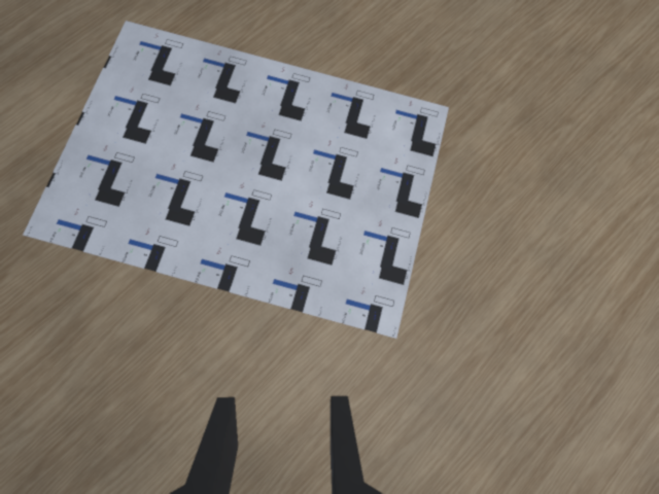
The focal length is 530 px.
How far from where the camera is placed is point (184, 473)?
14.34 inches

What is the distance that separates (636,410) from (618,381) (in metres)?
0.024

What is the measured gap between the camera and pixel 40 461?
36.1 cm

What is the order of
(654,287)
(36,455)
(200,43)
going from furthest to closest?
(200,43) → (654,287) → (36,455)

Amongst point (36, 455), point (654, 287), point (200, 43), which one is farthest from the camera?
point (200, 43)

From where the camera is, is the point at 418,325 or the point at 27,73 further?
the point at 27,73

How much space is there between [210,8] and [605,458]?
49.2 centimetres

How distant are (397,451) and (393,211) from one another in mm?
183

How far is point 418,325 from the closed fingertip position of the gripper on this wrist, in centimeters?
26.0

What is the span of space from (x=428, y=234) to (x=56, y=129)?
1.041 ft

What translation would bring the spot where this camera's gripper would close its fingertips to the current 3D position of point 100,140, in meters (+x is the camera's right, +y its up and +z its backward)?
(-0.174, 0.140, -0.276)

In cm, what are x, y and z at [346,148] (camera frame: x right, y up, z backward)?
(1.4, 8.3, -44.8)

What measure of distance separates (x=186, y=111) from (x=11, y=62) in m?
0.156

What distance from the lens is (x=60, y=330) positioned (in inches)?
15.27

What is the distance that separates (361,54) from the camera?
47.8 centimetres

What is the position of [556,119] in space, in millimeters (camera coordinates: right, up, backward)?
(201, 113, -470)

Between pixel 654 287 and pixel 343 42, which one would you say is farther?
pixel 343 42

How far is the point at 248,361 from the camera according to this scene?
1.279 ft

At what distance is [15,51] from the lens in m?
0.456

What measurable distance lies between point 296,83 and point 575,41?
267 mm

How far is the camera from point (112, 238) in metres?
0.411

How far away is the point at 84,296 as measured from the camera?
1.301 ft

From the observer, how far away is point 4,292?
394 mm

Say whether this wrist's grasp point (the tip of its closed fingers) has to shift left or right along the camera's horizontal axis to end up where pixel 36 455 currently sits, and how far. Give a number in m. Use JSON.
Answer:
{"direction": "left", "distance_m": 0.186}

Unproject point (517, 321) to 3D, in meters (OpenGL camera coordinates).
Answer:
(0.146, -0.058, -0.412)
